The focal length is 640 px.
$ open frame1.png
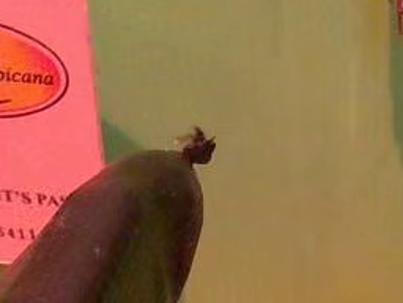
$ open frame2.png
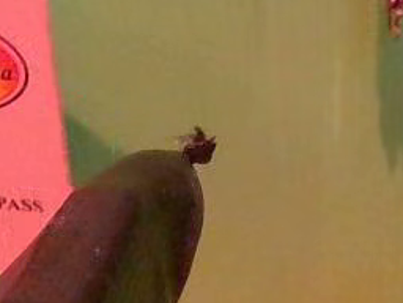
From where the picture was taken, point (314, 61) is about 15.7 cm away.
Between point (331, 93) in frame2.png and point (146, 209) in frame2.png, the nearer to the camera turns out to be point (146, 209) in frame2.png.
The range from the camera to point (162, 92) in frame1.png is 16.0 cm.
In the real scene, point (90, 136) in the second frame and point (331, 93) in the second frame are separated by 6.0 cm, point to point.
